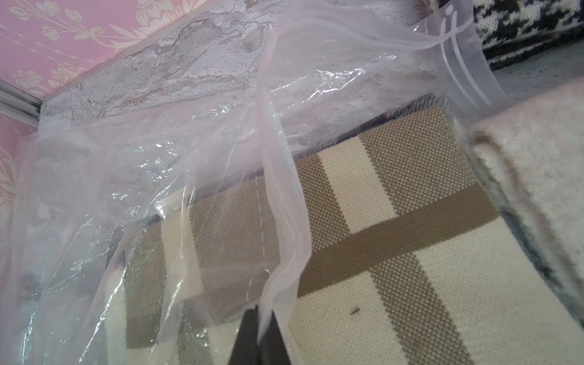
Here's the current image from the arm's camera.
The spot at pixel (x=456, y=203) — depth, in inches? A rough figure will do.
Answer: 7 in
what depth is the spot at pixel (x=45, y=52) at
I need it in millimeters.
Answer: 378 mm
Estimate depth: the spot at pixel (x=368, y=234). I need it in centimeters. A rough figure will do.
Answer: 18 cm
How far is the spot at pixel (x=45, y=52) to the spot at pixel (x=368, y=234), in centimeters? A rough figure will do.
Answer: 56 cm
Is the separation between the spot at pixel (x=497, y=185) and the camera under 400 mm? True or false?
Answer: True
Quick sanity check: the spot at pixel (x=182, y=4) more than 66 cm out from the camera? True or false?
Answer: False
